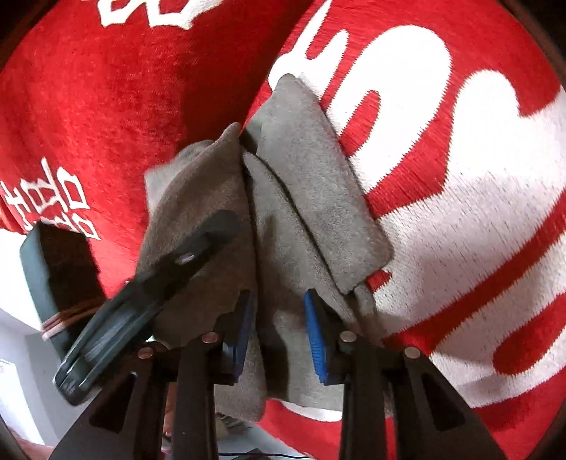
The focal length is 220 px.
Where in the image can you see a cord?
(265, 455)

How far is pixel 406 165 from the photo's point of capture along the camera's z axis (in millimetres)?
89

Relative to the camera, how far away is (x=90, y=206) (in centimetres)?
26.7

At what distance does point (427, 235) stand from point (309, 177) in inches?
2.96

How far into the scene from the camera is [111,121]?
0.170 metres

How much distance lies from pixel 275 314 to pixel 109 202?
31.4cm

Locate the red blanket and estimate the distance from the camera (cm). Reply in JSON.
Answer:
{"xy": [460, 212], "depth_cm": 6.9}

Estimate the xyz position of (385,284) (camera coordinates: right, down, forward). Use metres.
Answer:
(0.061, 0.026, 0.109)

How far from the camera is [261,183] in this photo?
15.1cm

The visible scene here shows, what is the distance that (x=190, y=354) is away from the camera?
0.069m

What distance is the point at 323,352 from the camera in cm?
7.8

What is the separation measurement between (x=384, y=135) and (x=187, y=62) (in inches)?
7.58

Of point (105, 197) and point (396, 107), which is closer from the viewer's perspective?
point (396, 107)

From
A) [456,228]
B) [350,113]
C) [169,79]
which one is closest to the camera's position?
[456,228]

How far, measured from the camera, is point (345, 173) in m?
0.110

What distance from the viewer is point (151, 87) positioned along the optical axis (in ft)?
0.513

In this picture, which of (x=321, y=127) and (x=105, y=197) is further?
(x=105, y=197)

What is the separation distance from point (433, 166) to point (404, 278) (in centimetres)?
5.8

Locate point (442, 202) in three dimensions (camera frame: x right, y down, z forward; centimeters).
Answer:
(7.5, -1.6, 7.6)
